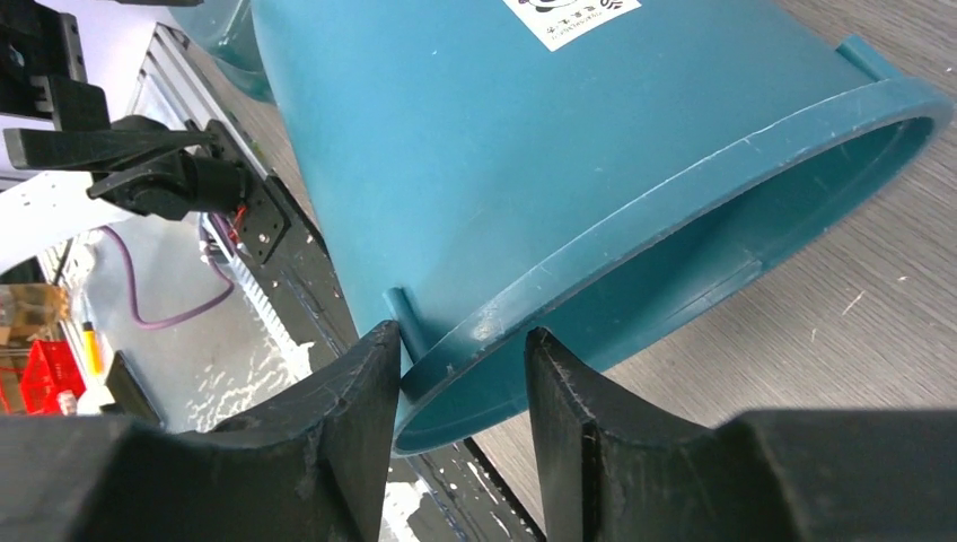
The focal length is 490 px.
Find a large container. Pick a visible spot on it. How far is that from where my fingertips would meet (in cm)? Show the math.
Where the fingertips would meet: at (462, 336), depth ~ 14.9 cm
Large container: at (567, 189), depth ~ 12.5 cm
Forward = object depth - fingertip depth = 12.5 - 14.9 = -2.4 cm
Right of the fingertips ~ 2.7 cm
Down from the fingertips ~ -4.0 cm
Distance = sqrt(forward**2 + right**2 + down**2) = sqrt((-2.4)**2 + 2.7**2 + (-4.0)**2) = 5.4 cm
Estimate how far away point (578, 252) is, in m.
0.111
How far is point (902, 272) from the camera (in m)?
0.258
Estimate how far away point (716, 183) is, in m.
0.104
